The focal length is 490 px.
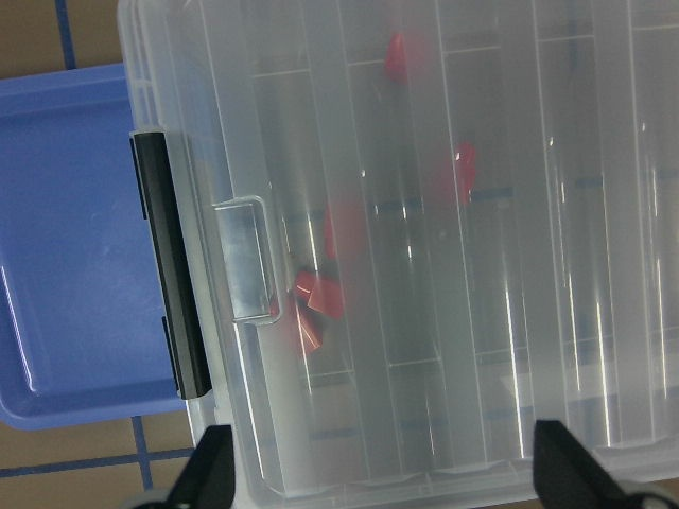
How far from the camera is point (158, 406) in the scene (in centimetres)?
48.7

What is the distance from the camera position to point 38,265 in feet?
1.579

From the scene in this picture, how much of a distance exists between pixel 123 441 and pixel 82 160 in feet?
0.946

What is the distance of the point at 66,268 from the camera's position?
48.3cm

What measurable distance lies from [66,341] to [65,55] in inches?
10.86

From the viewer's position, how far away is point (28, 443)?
509 mm

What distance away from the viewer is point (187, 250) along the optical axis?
1.016ft

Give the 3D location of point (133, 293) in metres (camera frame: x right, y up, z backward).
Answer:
(-0.207, -0.036, -0.488)

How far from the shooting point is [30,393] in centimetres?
49.7

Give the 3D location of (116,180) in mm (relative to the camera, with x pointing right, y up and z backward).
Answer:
(-217, 73, -472)

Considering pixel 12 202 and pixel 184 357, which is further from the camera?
pixel 12 202

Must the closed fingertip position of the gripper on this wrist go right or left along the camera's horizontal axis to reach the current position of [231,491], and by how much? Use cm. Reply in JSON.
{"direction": "left", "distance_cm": 4.5}

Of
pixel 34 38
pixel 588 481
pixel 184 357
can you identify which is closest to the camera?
pixel 588 481

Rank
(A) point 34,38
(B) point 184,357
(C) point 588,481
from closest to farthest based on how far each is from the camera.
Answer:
(C) point 588,481, (B) point 184,357, (A) point 34,38

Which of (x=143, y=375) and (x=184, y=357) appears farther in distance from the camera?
(x=143, y=375)

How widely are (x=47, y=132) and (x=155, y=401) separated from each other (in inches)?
10.96

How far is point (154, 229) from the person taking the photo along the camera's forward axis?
0.998ft

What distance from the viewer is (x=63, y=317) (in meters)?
0.489

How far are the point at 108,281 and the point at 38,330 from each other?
3.46 inches

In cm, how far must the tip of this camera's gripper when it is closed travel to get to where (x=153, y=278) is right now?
38.4

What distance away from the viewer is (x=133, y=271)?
1.591ft

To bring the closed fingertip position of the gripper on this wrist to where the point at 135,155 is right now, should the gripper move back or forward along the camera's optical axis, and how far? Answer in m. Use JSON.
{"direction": "forward", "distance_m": 0.143}

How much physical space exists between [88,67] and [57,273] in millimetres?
199

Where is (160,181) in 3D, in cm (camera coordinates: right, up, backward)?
(-11.1, 4.6, -30.1)

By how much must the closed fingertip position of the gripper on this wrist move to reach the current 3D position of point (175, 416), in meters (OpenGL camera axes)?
(-0.185, -0.108, -0.349)

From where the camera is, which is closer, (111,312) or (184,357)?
(184,357)

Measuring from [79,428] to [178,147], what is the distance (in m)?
0.362
